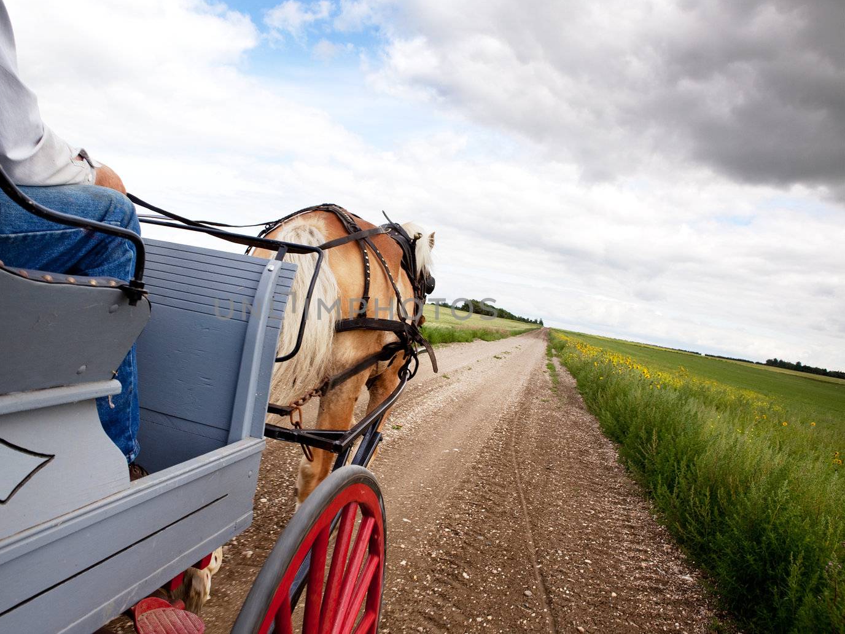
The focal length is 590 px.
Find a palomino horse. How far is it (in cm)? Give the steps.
Position in the image: (329, 342)
Edge pixels: (196, 610), (373, 224)
Span in pixels = sqrt((373 - 196)^2 + (610 - 224)^2) = 425 px
Real span: about 166.6 cm
Depth = focal length * real span / span in pixels = 590 * 166.6 / 425 = 231.3 cm
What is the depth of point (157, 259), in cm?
163.8
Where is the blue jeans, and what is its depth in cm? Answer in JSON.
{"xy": [37, 250], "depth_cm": 122.3}
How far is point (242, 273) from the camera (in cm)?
155.2
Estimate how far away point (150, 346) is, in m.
1.580
